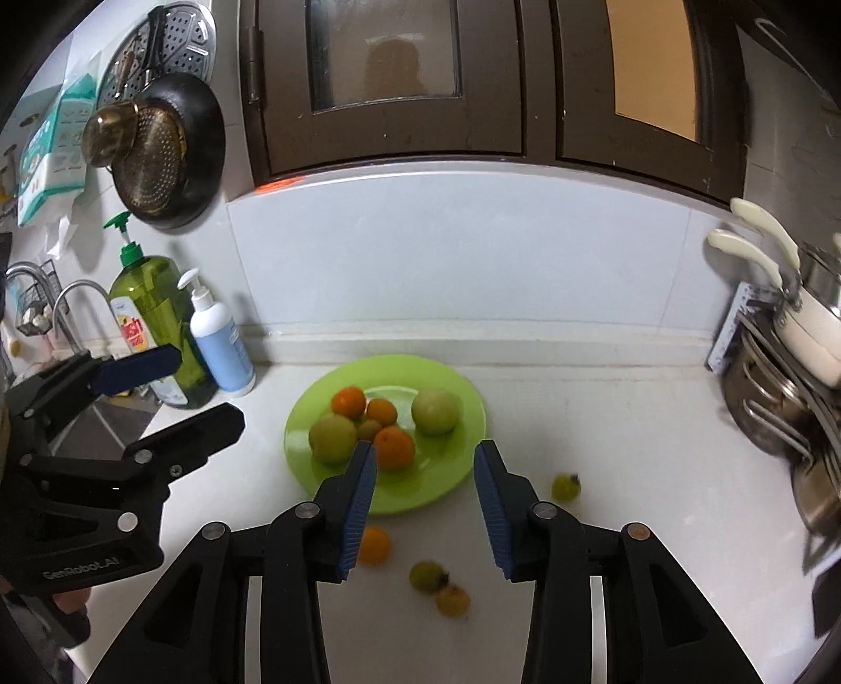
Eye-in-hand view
Q: In the frame, is the green dish soap bottle at pixel 153,312 to the right or to the left of the green tomato at pixel 433,407?
A: left
Q: Is the green tomato at pixel 433,407 thinner than 9 cm across?
A: yes
Q: In the camera view, which way is the green plate at pixel 392,376 from the green dish soap bottle at pixel 153,312: left or right?
A: right
